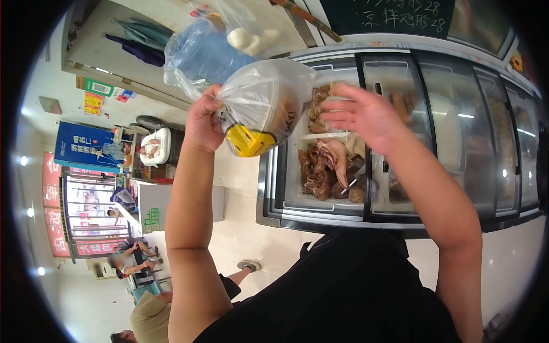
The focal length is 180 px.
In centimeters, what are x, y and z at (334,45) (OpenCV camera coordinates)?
(23.0, -56.2, 61.7)

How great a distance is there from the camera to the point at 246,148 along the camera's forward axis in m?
0.264

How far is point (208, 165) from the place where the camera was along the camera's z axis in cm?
30.2

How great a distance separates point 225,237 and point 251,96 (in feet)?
6.290

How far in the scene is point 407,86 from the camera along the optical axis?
623 millimetres

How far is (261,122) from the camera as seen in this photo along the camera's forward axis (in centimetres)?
24.0

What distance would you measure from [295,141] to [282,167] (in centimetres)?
16.7

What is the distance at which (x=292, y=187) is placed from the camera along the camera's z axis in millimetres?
813

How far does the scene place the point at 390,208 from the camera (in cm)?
57.2

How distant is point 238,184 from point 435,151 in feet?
5.342

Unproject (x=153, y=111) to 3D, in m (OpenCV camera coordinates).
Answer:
(-1.257, -0.573, 1.287)

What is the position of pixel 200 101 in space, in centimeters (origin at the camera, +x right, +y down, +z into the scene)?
(-12.5, -10.3, 22.7)

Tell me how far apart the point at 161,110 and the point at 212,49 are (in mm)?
1184

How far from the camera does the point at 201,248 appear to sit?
1.088 ft

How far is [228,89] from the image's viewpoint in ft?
0.752

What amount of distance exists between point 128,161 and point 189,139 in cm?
261.6

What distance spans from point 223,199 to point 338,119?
5.818 feet

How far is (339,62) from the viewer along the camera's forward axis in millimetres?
665

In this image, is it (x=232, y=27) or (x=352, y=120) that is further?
(x=232, y=27)
